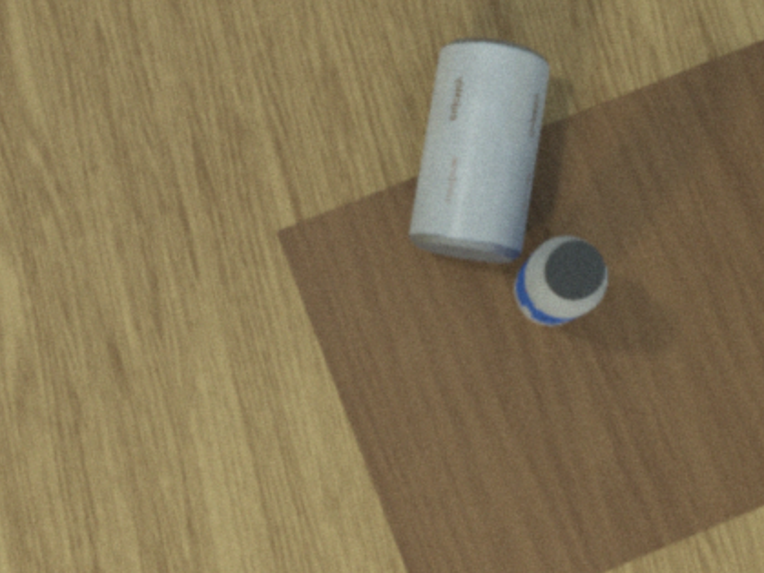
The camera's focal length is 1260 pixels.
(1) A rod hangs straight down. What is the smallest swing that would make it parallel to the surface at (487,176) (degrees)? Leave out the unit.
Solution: 79
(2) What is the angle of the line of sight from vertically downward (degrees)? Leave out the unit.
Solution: 5
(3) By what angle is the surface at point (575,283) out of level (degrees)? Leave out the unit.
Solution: 0
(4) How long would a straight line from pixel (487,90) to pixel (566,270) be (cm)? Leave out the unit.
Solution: 13.0
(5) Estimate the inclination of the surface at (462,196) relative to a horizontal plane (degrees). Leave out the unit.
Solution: 11
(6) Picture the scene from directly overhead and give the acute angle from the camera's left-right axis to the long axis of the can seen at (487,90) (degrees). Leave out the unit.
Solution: 80
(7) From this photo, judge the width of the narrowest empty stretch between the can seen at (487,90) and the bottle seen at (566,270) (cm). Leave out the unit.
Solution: 0.5
